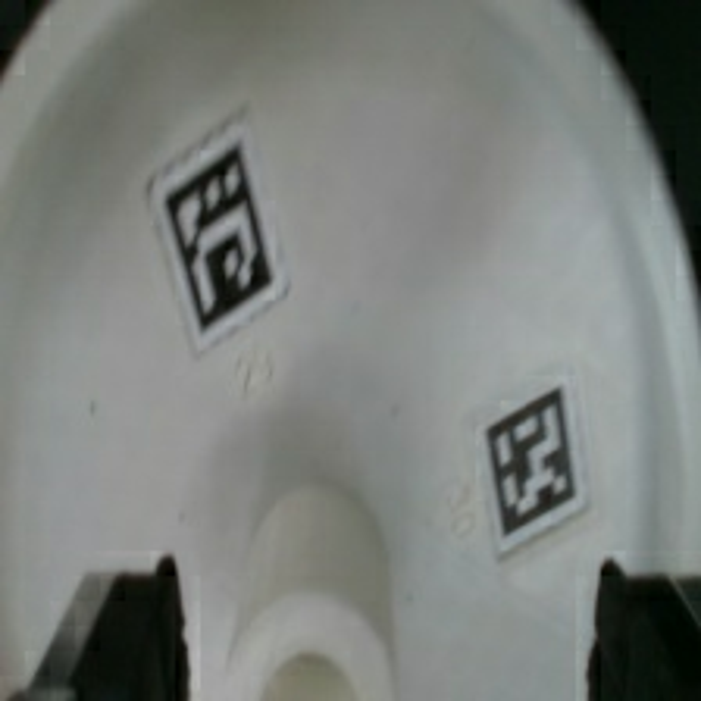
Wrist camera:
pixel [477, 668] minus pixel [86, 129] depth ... 1.4 in
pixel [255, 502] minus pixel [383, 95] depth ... 0.8 in
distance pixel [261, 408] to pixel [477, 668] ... 2.9 in
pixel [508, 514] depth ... 5.2 in
